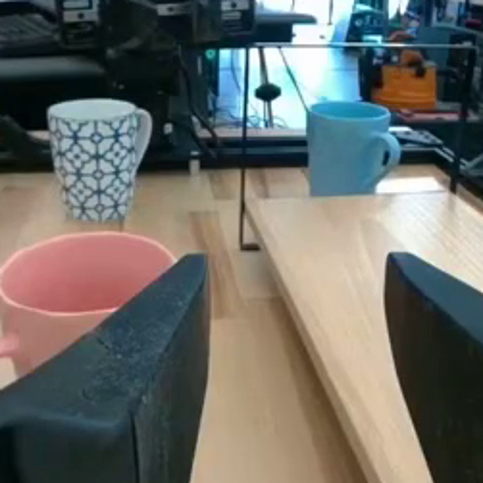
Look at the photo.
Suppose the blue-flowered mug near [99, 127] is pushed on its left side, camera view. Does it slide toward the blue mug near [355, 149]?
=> yes
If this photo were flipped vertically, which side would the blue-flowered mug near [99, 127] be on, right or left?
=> left
